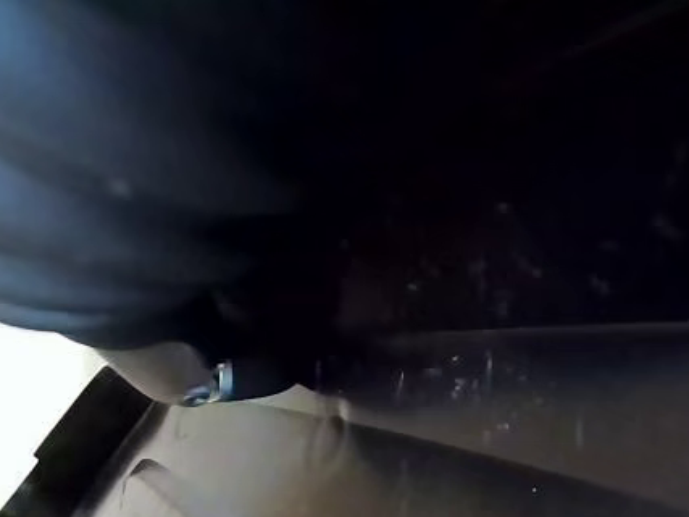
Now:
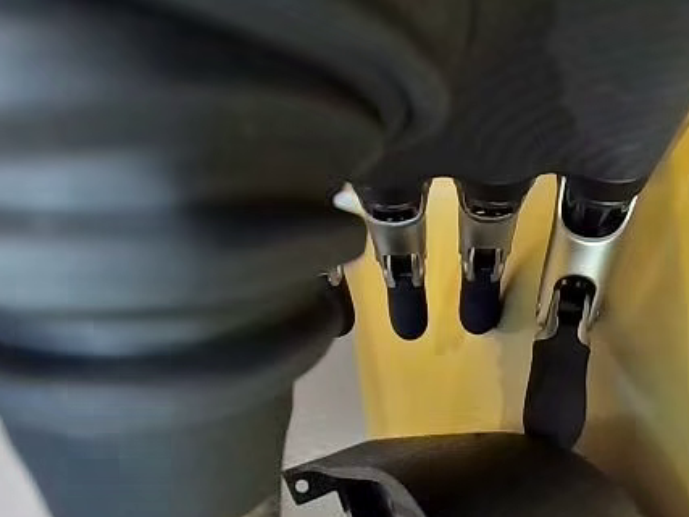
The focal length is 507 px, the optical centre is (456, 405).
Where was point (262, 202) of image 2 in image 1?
on the gripper
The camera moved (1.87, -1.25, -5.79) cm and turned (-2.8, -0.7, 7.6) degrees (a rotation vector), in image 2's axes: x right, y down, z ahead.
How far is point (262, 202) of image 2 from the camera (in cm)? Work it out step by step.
Match in image 1: it moves with the camera, so can't triangulate
Estimated depth ≈ 4.9 cm
